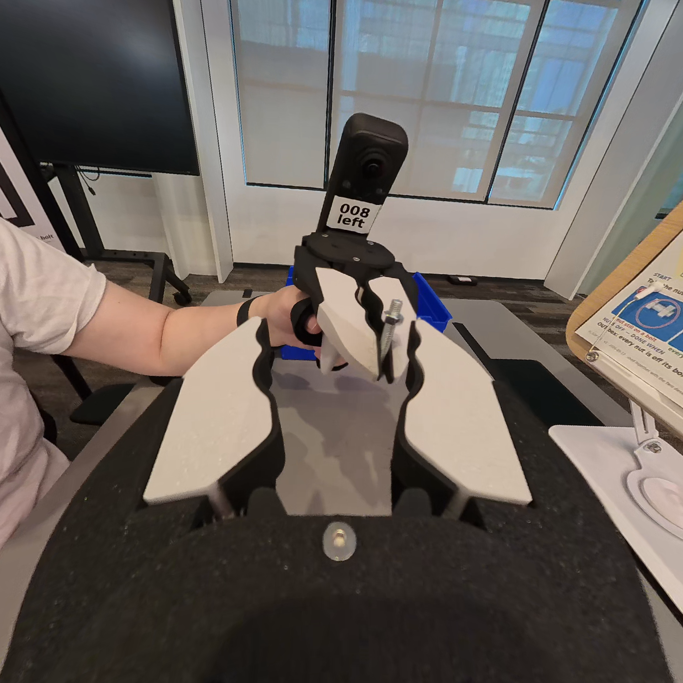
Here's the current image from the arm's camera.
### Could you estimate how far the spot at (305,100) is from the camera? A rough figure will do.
Close to 2.3 meters.

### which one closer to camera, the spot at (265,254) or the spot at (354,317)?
It looks like the spot at (354,317) is nearer.

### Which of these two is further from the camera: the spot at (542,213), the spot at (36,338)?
The spot at (542,213).

